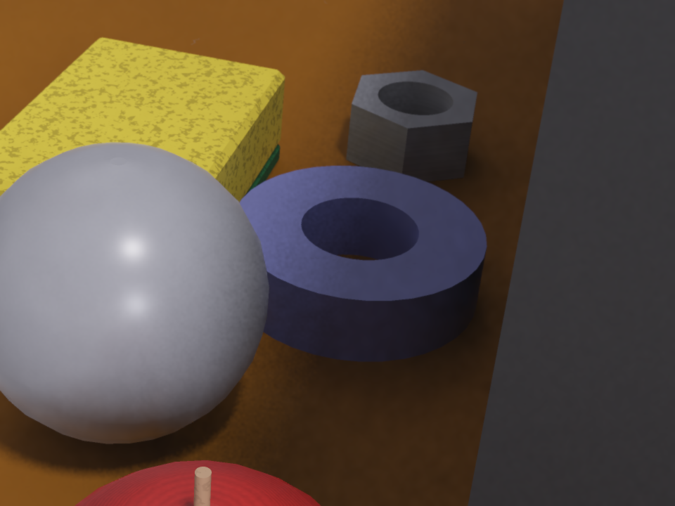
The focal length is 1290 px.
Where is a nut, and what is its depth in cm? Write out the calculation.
Pixel: (409, 134)
Opposite edges: (350, 114), (470, 133)
Span in pixels = √((470 − 350)² + (133 − 114)²) = 121 px
Physical span ≈ 3.8 cm
Distance from the camera = focal length × physical span / span in pixels = 1290 × 3.8 / 121 = 40.5 cm
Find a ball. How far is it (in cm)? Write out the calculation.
Pixel: (125, 292)
Opposite edges: (134, 143), (134, 442)
Span in pixels = 442 − 143 = 299 px
Physical span ≈ 6.4 cm
Distance from the camera = focal length × physical span / span in pixels = 1290 × 6.4 / 299 = 27.6 cm
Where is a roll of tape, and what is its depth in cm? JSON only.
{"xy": [365, 292], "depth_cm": 32.2}
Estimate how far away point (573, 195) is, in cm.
15.5
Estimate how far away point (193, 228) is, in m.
0.27
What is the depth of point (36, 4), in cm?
50.5
